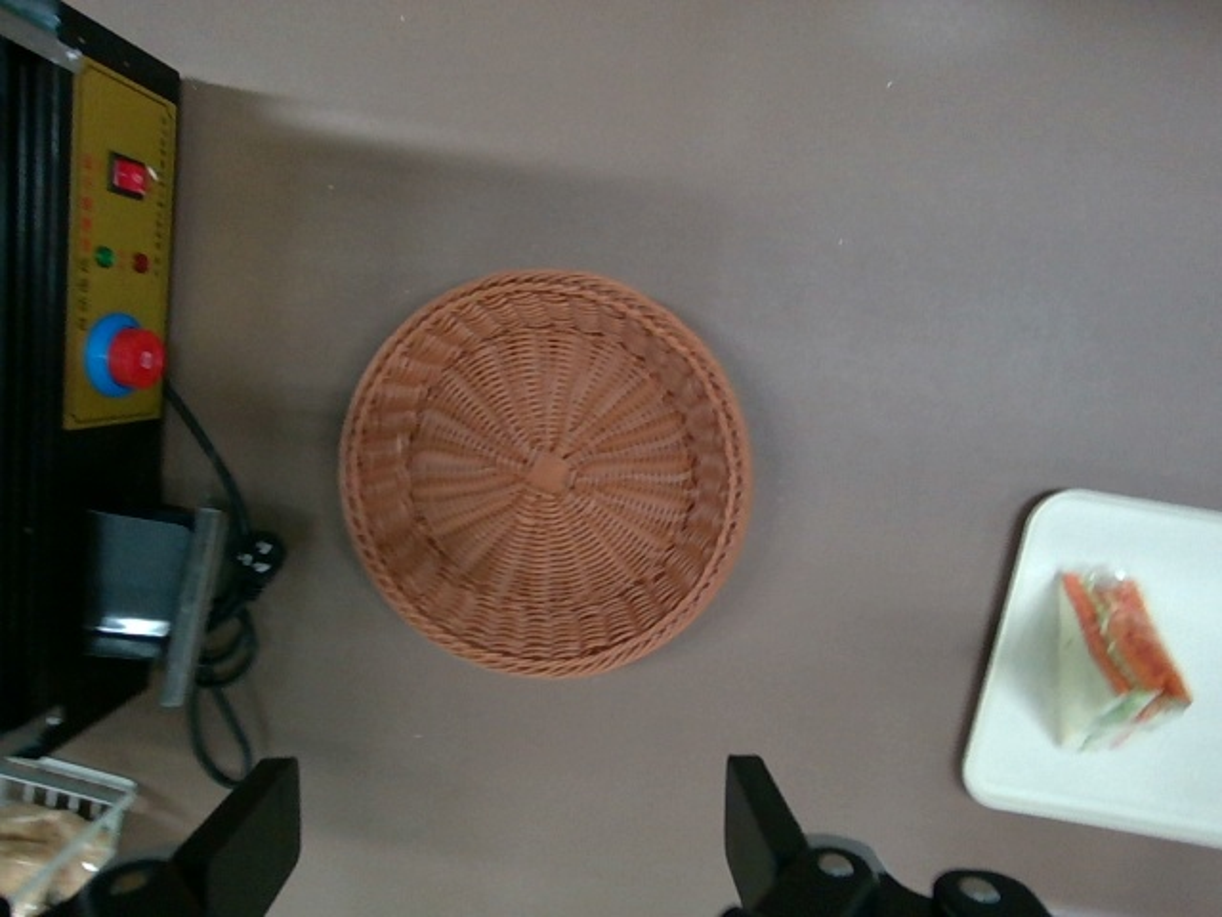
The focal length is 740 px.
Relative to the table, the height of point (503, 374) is 1.8 cm.
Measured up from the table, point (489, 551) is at 1.5 cm.
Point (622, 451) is 1.9 cm above the table.
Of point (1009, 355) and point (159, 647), point (1009, 355) is lower.
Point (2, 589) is 14.3 cm above the table.
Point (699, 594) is 5.4 cm above the table.
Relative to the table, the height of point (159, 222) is 3.1 cm.
